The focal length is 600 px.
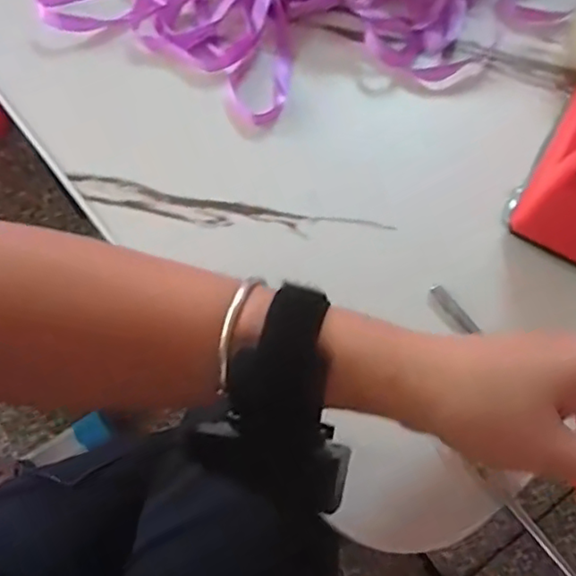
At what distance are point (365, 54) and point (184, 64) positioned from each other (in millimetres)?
117

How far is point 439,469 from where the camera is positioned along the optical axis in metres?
0.299

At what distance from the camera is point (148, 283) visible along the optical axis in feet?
0.769

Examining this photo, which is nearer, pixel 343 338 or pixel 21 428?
pixel 343 338

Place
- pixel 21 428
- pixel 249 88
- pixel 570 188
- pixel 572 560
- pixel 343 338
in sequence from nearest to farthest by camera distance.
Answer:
pixel 343 338 < pixel 570 188 < pixel 249 88 < pixel 572 560 < pixel 21 428

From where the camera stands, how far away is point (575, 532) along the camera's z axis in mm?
927

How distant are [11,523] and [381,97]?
0.393 metres

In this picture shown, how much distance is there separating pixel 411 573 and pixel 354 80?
2.593ft

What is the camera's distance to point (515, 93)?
0.412m

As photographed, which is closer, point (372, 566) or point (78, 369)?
point (78, 369)

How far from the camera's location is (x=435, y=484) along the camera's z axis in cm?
29.8

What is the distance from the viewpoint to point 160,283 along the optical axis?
0.235 m

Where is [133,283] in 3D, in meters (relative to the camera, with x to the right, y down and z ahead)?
(-0.057, -0.001, 0.233)

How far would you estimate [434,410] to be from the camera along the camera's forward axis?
22.0cm

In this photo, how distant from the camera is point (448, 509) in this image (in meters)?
0.294

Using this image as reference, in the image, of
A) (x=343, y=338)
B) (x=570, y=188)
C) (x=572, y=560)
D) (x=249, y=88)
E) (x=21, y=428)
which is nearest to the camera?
(x=343, y=338)

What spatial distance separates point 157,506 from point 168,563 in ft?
0.137

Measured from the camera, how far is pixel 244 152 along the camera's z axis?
0.393m

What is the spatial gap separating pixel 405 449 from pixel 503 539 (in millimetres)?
772

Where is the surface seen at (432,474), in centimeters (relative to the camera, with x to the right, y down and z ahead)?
(7.5, 9.7, 29.9)

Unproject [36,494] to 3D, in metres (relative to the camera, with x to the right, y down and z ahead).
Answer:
(-0.188, 0.156, 0.453)

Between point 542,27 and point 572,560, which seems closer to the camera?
point 542,27

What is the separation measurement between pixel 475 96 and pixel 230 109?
0.528 feet
